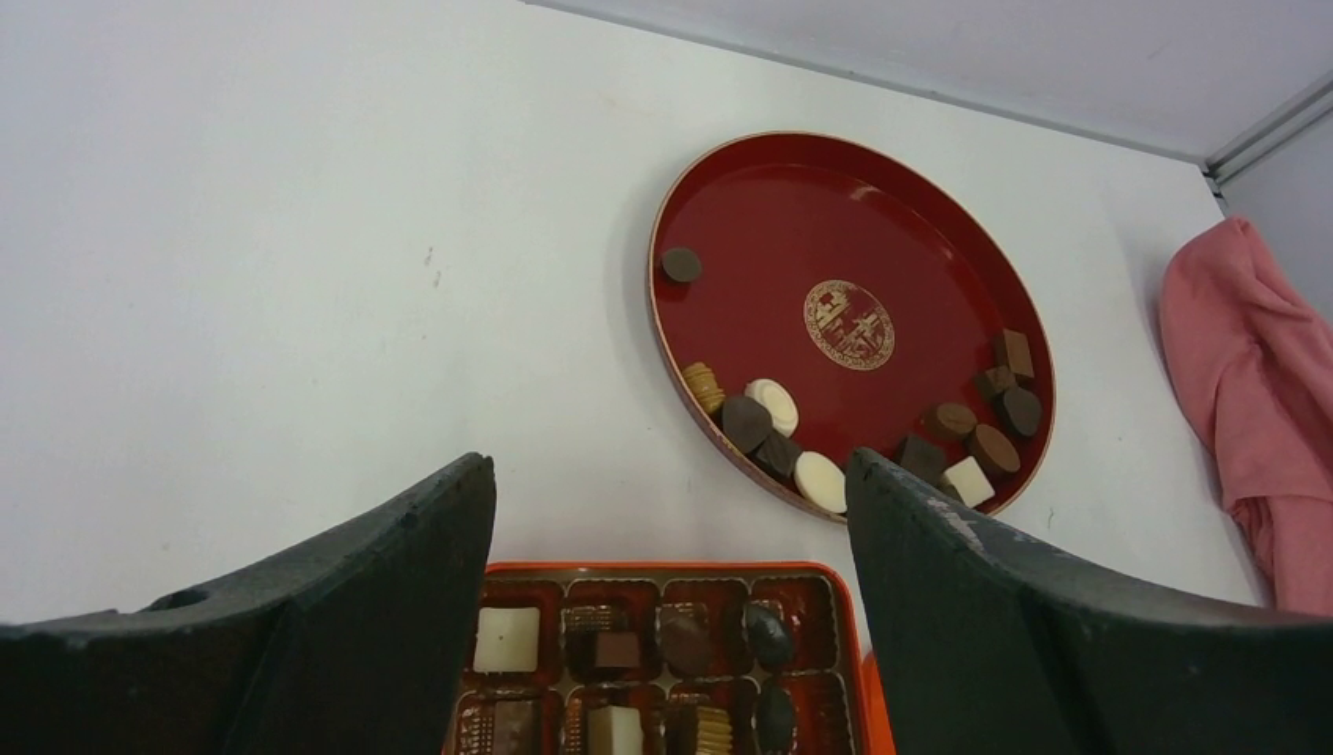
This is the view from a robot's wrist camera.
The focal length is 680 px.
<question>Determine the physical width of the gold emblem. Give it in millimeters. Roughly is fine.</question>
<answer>Roughly 71 mm.</answer>
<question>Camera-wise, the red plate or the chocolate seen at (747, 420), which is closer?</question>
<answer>Looks like the chocolate.</answer>
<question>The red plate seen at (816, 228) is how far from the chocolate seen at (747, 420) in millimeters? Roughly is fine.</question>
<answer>Somewhere around 184 mm.</answer>
